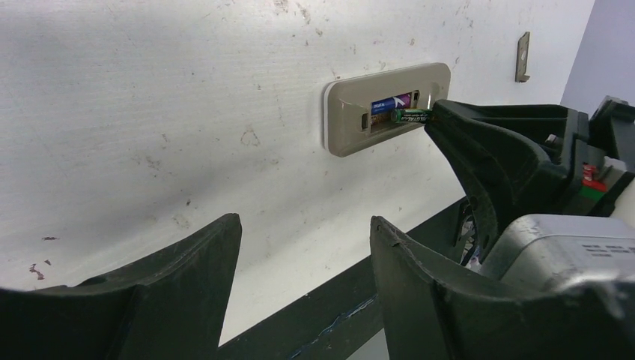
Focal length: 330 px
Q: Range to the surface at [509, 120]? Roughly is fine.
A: approximately 20 cm
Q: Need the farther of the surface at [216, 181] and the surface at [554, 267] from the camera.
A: the surface at [216, 181]
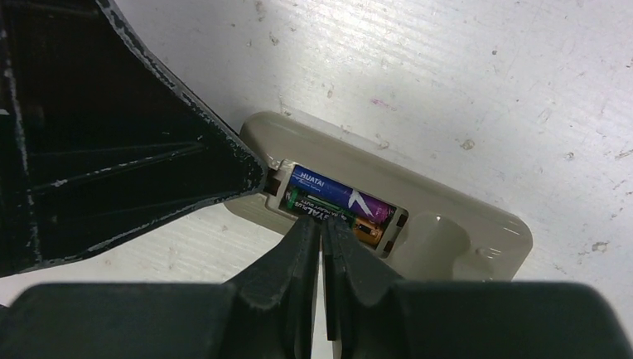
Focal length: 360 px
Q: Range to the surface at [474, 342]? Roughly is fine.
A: approximately 3 cm
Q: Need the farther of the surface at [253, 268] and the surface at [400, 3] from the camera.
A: the surface at [400, 3]
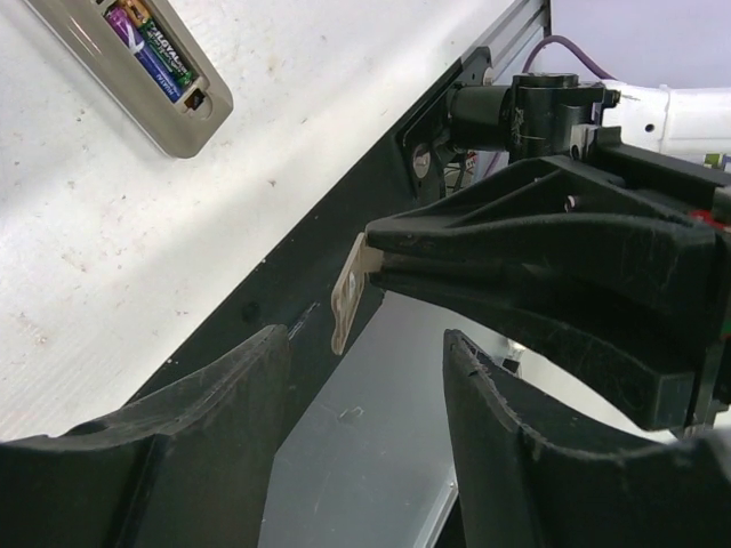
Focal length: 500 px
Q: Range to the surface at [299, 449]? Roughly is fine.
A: approximately 41 cm
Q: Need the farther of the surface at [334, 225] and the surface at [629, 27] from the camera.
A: the surface at [629, 27]
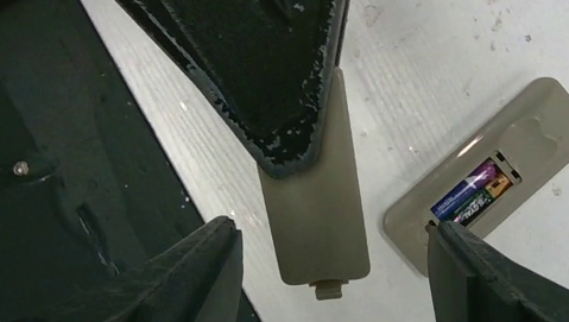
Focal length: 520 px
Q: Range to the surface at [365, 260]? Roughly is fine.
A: approximately 13 cm
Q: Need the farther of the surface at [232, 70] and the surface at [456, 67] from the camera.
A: the surface at [456, 67]
